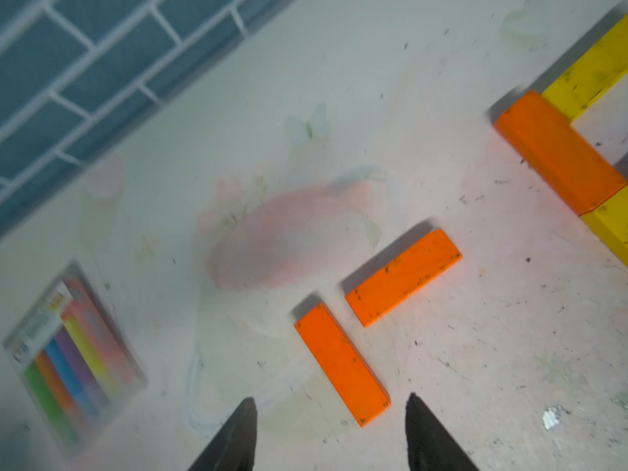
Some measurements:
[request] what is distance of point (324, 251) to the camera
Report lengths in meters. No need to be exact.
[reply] 0.23 m.
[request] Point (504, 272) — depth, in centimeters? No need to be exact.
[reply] 19 cm.
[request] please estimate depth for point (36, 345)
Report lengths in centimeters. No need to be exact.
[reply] 29 cm.
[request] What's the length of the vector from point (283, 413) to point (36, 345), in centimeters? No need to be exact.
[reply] 27 cm.
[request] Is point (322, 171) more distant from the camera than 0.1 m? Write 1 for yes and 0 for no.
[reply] 1
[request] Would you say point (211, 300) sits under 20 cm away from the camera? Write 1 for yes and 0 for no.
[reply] 0
